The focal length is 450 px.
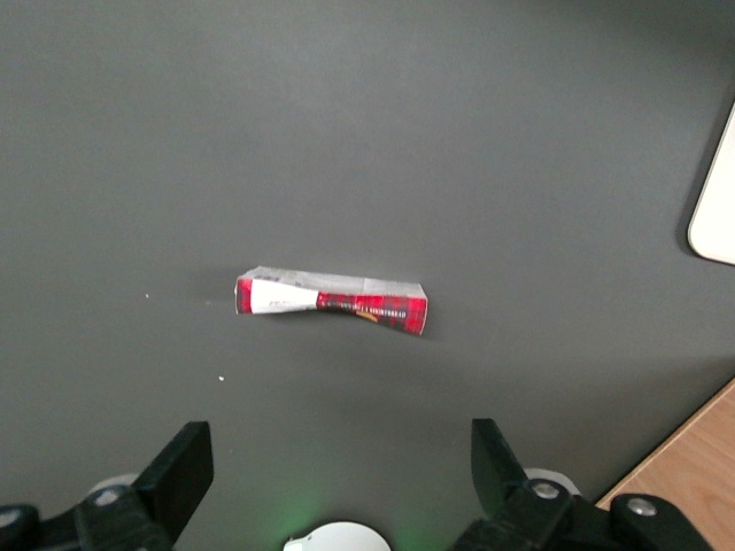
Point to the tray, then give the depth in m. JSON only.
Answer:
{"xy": [718, 207], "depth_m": 0.557}

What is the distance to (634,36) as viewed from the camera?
52.5 centimetres

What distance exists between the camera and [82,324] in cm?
60.9

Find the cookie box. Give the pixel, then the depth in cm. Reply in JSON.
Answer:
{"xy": [333, 302], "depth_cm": 48.1}

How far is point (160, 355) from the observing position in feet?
2.02

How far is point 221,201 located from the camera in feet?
1.88

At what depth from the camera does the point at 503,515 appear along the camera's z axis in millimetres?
94

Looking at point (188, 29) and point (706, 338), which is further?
point (706, 338)

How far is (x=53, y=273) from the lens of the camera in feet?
1.95

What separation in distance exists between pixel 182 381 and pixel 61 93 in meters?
0.40

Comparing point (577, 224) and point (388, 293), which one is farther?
point (577, 224)

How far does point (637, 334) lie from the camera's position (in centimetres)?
59.4

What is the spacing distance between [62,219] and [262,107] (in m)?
0.30

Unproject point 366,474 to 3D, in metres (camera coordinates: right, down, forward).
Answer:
(-0.006, 0.280, 0.644)

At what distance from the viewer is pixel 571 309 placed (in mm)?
590

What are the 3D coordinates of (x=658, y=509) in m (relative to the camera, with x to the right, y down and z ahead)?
(0.060, 0.048, 0.093)

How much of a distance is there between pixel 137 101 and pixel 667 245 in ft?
2.29

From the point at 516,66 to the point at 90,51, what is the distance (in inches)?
20.41

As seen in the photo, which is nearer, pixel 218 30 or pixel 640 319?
pixel 218 30
